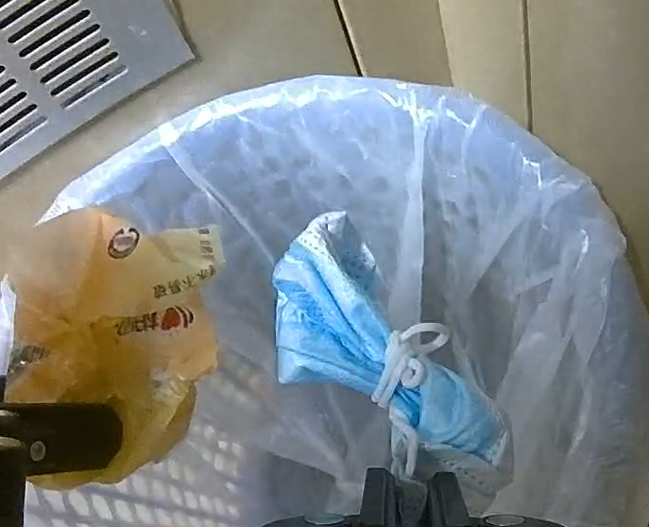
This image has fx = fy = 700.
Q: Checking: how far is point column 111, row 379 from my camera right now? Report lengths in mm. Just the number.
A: 195
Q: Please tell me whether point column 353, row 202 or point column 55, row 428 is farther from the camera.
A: point column 353, row 202
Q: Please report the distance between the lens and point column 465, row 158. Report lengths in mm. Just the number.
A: 251
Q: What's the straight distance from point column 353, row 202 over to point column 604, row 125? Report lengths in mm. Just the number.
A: 120
